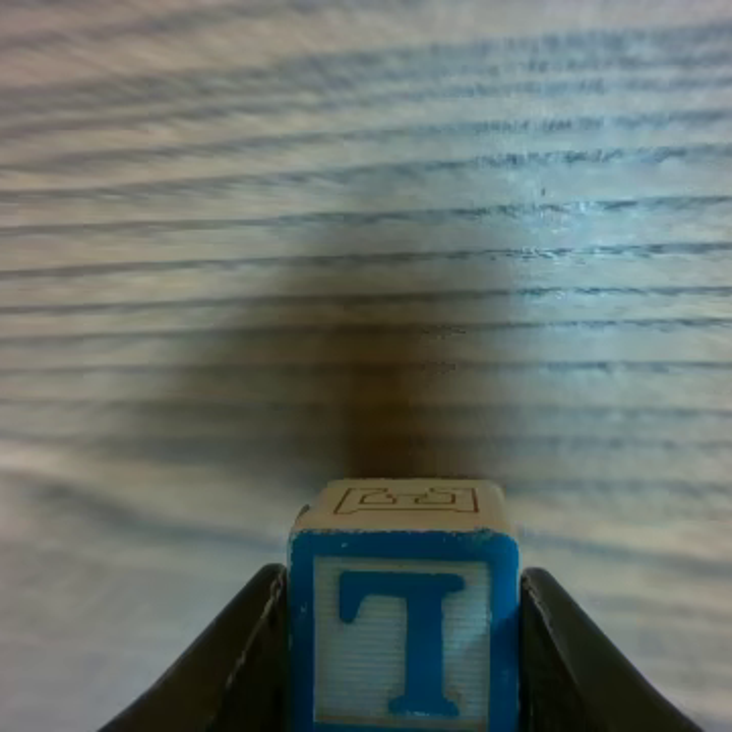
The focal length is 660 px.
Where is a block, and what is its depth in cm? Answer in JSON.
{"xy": [401, 580], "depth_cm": 8.3}
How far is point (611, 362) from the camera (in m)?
0.12
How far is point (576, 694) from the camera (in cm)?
6.4
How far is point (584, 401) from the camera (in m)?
0.12
